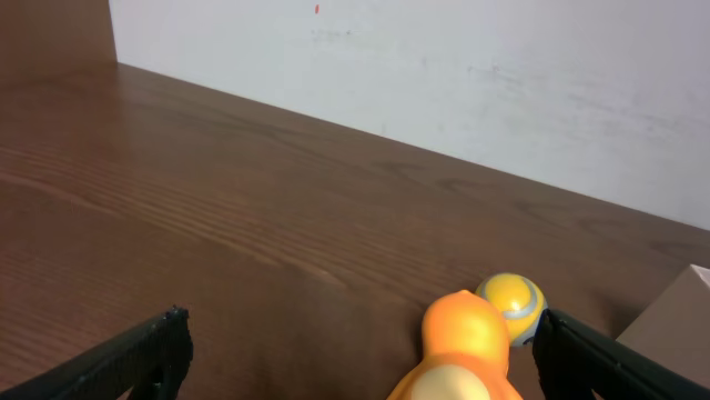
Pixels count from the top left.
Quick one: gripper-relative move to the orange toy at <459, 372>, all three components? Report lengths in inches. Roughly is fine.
right 2 in, down 4 in, forward 3 in
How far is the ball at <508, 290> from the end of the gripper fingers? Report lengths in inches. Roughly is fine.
9 in
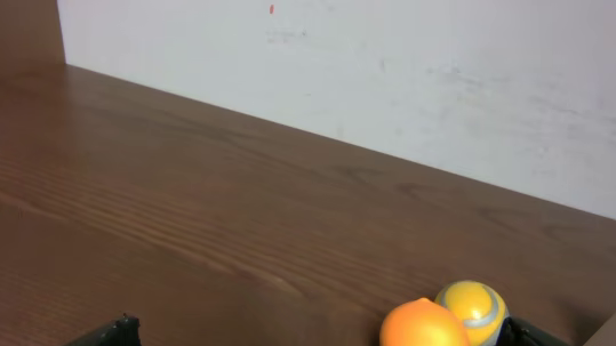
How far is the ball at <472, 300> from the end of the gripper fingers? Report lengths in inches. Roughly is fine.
9 in
